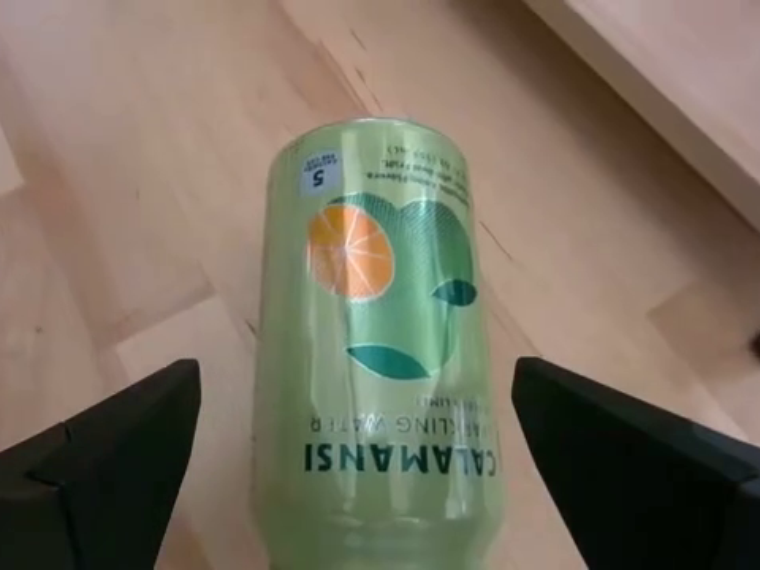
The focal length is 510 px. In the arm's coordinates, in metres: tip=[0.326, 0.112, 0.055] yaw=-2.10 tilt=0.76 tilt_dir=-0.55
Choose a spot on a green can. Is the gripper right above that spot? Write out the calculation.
Green can: at (390, 317)
Where the gripper would land: (364, 375)
Offset right in the picture ≈ 0.005 m
Offset up in the picture ≈ 0.012 m
Picture right, in the arm's axes = (cos(yaw), sin(yaw)) = (cos(-2.10), sin(-2.10)) = (-0.505, -0.863)
Picture up, in the arm's axes = (-sin(yaw), cos(yaw)) = (0.863, -0.505)
Move = offset right * picture right + offset up * picture up = 0.005 * (-0.505, -0.863) + 0.012 * (0.863, -0.505) = (0.008, -0.010) m
Target = tip + move = (0.326, 0.112) + (0.008, -0.010) = (0.334, 0.102) m
Distance to move = sqrt(0.008^2 + (-0.010)^2) = 0.013 m
Lined up (within 0.02 m)? 0.013 < 0.02, so yes
